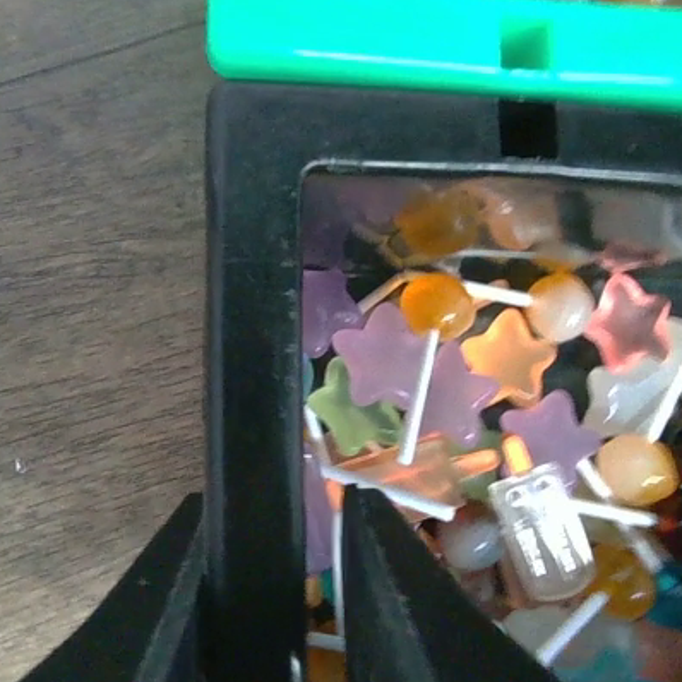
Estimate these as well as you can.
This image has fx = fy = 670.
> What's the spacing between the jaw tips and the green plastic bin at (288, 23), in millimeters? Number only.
67
